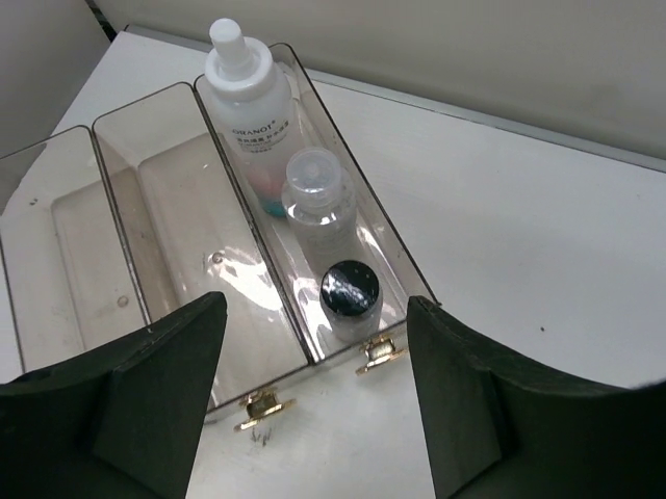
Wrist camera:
Question: Suppose the image is rotated 180 degrees. Which of the white bottle at (253, 111) or the black cap at (350, 285) would end up nearer the top edge?
1. the black cap
2. the white bottle
Answer: 1. the black cap

Question: With y measured upward from the image's bottom edge, which of the black cap at (350, 285) or the white bottle at (253, 111) comes first when sorting by y descending?
1. the black cap
2. the white bottle
Answer: 2. the white bottle

